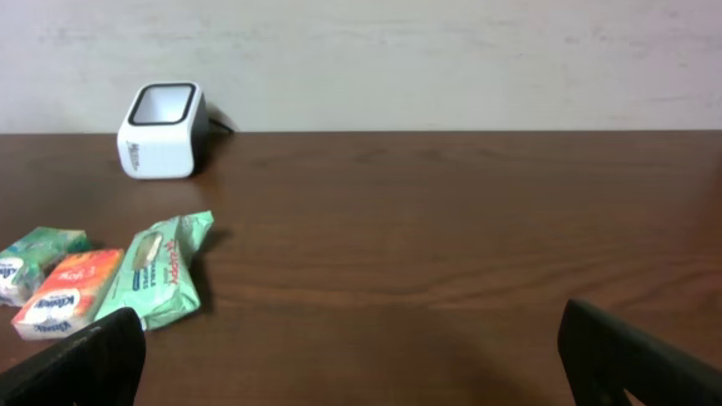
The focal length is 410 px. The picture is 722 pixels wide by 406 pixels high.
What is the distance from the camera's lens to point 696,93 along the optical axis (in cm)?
57.7

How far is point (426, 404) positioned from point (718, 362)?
0.192 metres

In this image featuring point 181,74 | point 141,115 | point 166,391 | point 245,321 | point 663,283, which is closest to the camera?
point 166,391

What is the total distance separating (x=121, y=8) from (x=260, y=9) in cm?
18.4

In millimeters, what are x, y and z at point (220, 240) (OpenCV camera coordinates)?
(-135, 36, 384)

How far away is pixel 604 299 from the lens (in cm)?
31.8

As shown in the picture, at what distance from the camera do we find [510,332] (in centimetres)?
29.1

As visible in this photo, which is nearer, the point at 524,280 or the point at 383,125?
the point at 524,280

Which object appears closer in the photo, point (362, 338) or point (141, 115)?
point (362, 338)

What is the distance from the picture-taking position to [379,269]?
1.142 feet

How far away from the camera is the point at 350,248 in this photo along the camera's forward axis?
37.3cm

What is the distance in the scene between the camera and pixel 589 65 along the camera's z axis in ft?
1.823

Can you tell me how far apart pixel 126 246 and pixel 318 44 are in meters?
0.342

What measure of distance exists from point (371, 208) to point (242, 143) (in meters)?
0.244

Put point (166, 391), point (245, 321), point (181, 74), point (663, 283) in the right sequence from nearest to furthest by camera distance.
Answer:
1. point (166, 391)
2. point (245, 321)
3. point (663, 283)
4. point (181, 74)

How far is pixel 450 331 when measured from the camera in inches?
11.54

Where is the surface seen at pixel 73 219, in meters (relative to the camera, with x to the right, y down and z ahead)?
(-0.304, 0.017, 0.416)

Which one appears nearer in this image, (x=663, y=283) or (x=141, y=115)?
(x=663, y=283)

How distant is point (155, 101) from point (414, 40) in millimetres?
343

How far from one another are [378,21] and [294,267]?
0.346 m

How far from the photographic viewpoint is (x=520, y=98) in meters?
0.578

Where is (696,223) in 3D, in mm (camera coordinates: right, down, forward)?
(322, 19, 402)

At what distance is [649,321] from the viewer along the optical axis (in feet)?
0.984
